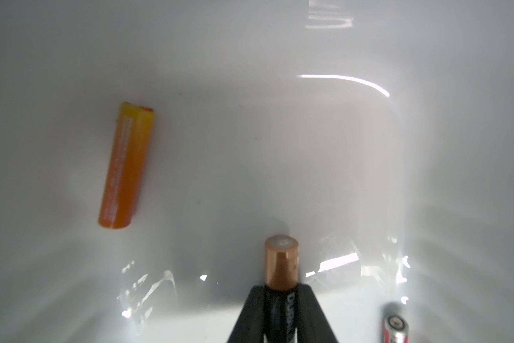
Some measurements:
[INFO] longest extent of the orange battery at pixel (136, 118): 4.3 cm.
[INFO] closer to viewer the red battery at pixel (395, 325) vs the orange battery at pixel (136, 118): The orange battery.
